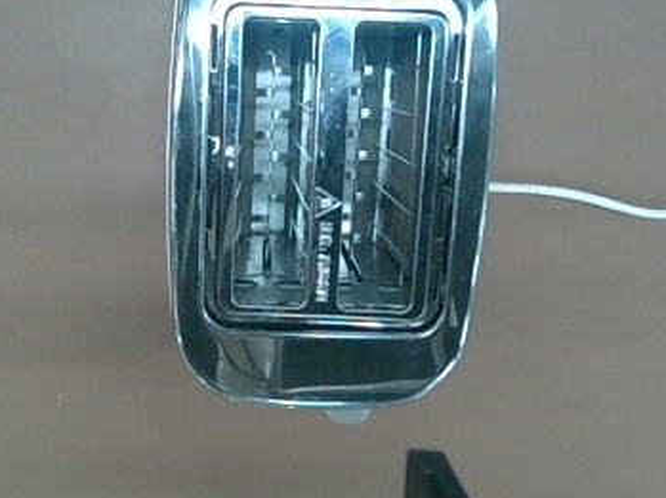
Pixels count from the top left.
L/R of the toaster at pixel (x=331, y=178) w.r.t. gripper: Right.
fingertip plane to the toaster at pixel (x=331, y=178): 7.7 inches.
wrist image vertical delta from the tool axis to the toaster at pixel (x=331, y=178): 1.8 inches up.
